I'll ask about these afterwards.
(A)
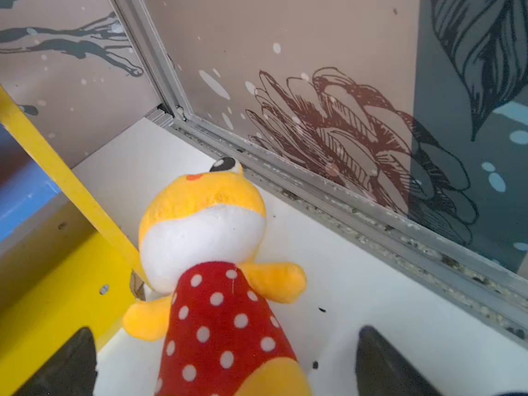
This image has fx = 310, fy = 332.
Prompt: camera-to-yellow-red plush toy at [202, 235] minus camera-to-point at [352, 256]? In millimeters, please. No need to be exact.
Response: about -50 millimeters

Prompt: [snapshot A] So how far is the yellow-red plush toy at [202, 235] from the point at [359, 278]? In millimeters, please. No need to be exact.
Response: about 123 millimeters

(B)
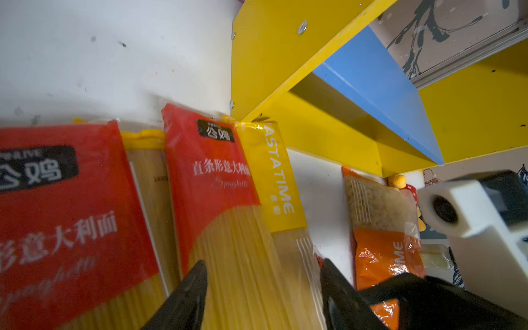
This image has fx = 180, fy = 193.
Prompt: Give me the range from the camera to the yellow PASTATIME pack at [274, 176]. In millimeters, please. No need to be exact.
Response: about 226 millimeters

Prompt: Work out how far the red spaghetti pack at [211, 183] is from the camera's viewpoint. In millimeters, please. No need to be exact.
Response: about 150 millimeters

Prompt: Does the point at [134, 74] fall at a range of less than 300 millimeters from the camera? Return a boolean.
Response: true

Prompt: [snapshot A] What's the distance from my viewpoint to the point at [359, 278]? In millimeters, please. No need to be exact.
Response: about 254 millimeters

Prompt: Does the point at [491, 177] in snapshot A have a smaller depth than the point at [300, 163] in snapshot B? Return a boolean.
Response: true

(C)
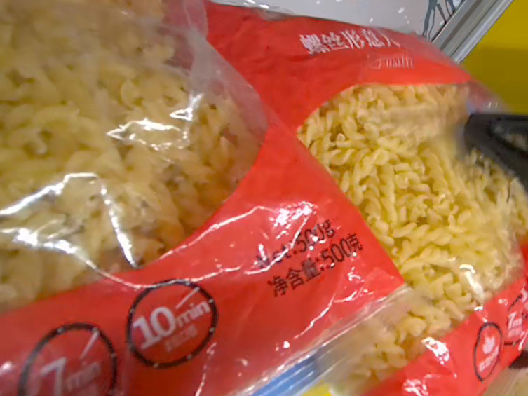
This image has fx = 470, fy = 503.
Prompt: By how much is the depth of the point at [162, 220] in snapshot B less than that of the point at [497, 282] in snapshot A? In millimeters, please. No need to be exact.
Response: 130 millimeters

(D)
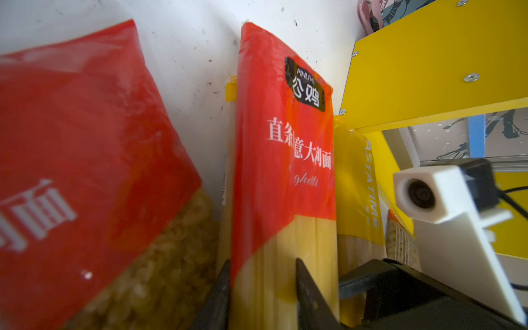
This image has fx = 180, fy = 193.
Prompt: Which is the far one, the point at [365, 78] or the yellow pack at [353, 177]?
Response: the point at [365, 78]

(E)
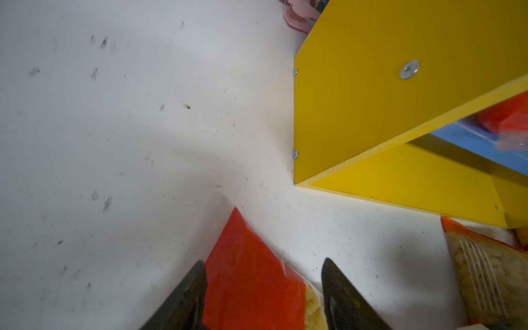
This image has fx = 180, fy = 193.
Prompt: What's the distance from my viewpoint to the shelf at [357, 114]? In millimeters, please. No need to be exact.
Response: about 150 millimeters

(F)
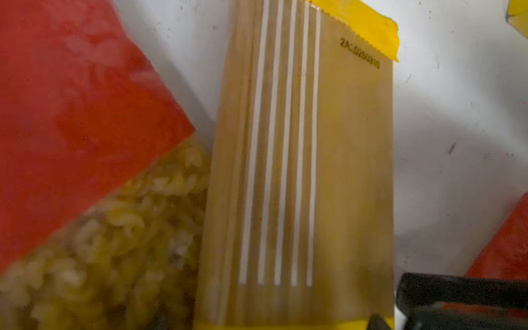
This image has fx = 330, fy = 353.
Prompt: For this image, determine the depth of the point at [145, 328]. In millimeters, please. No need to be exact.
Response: about 91 millimeters

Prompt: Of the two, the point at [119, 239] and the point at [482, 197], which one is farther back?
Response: the point at [482, 197]

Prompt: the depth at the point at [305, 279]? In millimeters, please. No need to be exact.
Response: about 105 millimeters

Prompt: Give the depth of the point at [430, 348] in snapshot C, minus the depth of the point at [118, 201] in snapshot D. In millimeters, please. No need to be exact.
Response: 92 millimeters

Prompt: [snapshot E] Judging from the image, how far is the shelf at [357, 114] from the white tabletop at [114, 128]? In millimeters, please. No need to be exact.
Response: about 210 millimeters

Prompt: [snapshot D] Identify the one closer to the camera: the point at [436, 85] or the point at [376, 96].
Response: the point at [436, 85]

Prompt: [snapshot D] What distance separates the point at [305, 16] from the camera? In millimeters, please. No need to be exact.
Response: about 239 millimeters

